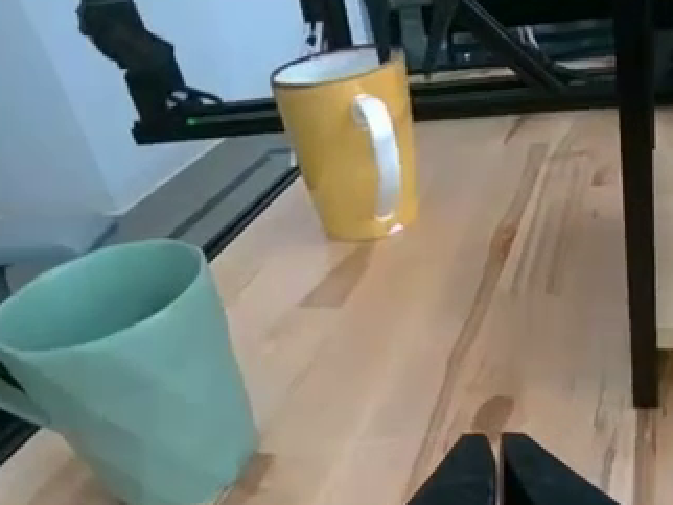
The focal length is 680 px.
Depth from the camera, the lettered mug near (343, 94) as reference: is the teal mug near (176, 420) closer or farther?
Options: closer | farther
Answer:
closer
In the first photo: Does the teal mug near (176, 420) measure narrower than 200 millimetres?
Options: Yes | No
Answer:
Yes
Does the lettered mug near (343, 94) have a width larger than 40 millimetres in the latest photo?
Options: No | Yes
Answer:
Yes
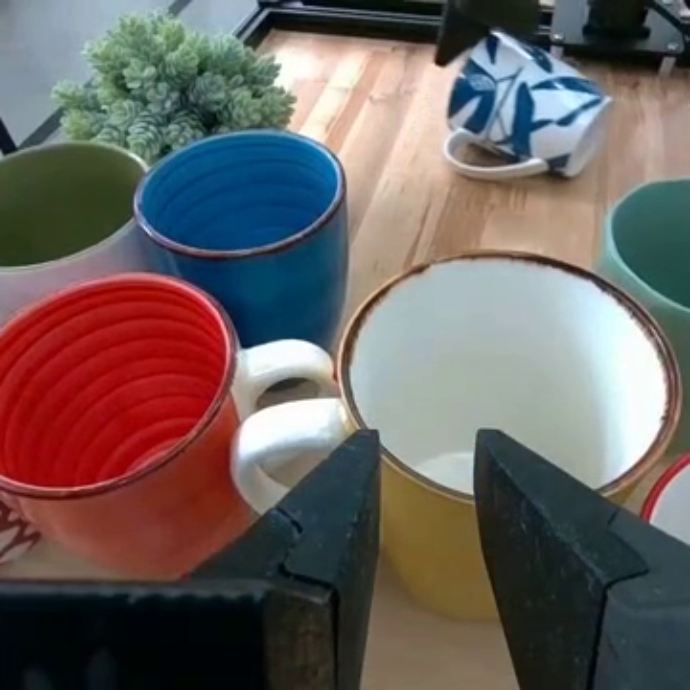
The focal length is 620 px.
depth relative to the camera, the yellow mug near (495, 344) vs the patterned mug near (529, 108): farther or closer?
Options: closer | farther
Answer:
closer
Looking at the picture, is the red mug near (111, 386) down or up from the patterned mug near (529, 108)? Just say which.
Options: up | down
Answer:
down
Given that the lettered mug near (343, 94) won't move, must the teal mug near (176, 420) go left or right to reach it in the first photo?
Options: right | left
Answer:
right
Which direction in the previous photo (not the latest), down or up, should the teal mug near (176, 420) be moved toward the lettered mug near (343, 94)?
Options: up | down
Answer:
up
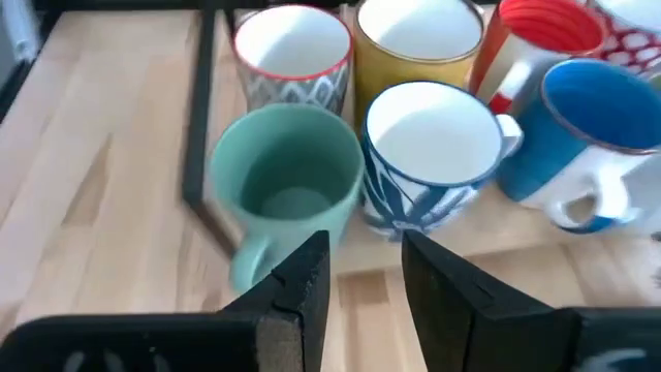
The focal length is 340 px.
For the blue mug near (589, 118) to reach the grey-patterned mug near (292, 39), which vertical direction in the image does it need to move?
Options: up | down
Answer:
up
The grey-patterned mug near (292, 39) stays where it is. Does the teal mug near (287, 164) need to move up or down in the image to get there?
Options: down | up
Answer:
up
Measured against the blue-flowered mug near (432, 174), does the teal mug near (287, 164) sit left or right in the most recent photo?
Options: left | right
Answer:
left
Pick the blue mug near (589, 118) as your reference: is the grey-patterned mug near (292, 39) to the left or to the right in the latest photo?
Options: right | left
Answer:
left
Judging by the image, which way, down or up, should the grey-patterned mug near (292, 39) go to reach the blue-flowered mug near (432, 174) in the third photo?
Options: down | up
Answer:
down
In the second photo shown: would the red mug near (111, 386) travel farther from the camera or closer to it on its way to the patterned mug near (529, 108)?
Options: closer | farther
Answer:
farther
